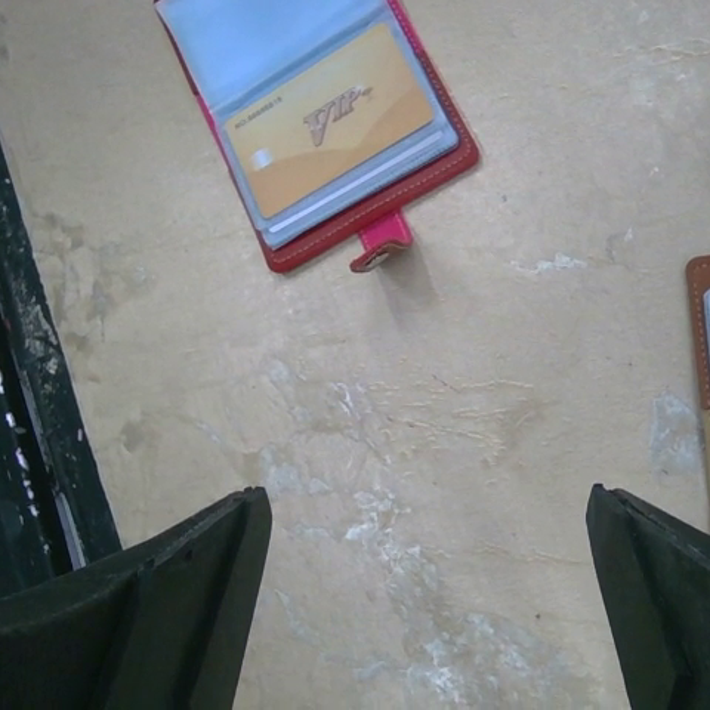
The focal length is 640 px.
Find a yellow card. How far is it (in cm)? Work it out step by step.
Pixel: (349, 107)
Opposite edges: (242, 169), (410, 69)
Apparent size = √((410 - 242)² + (169 - 69)²) = 196 px
Actual size ≈ 8.5 cm
Distance = focal length · actual size / apparent size = 640 · 8.5 / 196 = 27.8 cm
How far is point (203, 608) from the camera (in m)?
0.112
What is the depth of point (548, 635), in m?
0.248
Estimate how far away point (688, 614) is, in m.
0.093
